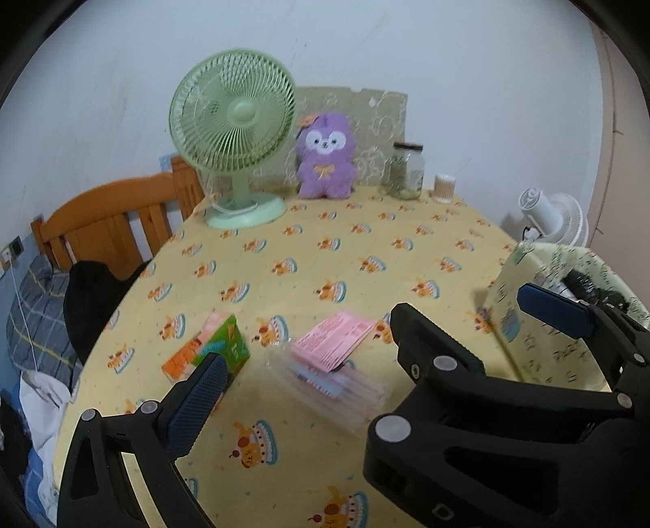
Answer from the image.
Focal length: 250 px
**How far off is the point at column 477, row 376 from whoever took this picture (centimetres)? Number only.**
5

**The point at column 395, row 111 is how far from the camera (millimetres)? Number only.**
529

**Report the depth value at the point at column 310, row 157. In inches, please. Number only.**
20

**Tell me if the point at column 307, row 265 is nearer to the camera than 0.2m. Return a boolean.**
false

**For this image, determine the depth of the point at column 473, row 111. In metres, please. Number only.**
0.51

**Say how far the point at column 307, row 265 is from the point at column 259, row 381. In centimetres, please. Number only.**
18

